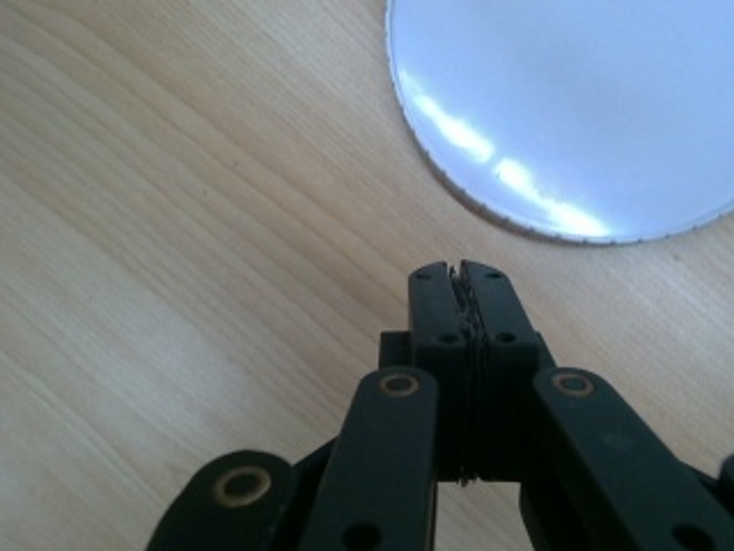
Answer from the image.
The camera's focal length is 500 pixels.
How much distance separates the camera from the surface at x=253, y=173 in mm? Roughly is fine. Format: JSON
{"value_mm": 218}
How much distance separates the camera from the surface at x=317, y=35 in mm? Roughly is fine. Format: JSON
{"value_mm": 212}
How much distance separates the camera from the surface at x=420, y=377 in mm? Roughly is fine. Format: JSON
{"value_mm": 74}
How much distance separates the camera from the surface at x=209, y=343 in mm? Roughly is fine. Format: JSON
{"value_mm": 223}
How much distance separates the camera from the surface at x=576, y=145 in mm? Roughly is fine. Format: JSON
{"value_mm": 180}
